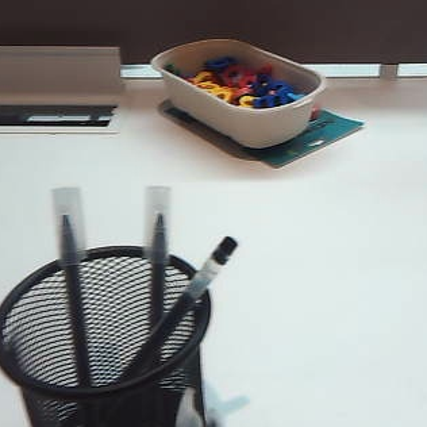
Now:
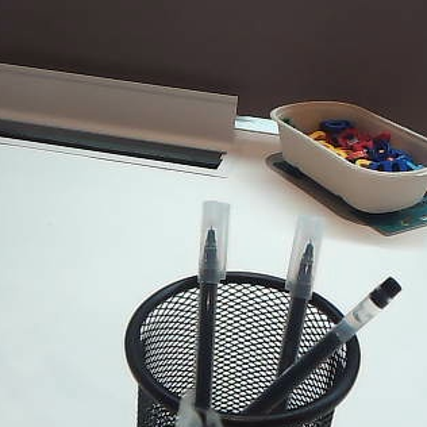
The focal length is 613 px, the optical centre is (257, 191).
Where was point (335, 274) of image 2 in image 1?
[228, 215]
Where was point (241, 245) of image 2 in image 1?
[135, 201]
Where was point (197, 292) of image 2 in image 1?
[62, 274]
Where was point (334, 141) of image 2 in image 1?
[219, 80]
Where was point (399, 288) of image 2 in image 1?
[235, 244]
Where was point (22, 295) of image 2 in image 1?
out of view
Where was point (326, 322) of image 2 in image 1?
[185, 280]
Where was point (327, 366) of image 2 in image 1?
[190, 318]
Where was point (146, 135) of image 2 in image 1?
[33, 100]
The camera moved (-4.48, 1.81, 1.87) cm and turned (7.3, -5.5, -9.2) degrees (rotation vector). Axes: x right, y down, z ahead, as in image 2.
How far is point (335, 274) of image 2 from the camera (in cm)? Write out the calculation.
Match in image 1: (228, 215)
Lens distortion: small
Corrected for the turn = (228, 215) rotated by (-7.3, 5.5, 9.2) degrees = (277, 293)
Shift in x = 277 - 335 = -58 px
Pixels from centre = 277 - 257 = 20 px
Depth = (focal length * move right - pixels from centre * move ahead) / shift = (613 * (-4.48) - 20 * 1.87) / (-58) = (-2746.24 - 37.4) / (-58) = -2783.64 / (-58) = 48.0 cm
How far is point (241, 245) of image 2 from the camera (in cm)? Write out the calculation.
Match in image 1: (135, 201)
Lens distortion: small
Corrected for the turn = (135, 201) rotated by (-7.3, 5.5, 9.2) degrees = (188, 264)
Shift in x = 188 - 241 = -53 px
Pixels from centre = 188 - 257 = -69 px
Depth = (focal length * move right - pixels from centre * move ahead) / shift = (613 * (-4.48) - (-69) * 1.87) / (-53) = (-2746.24 - (-129.03)) / (-53) = -2617.21 / (-53) = 49.4 cm
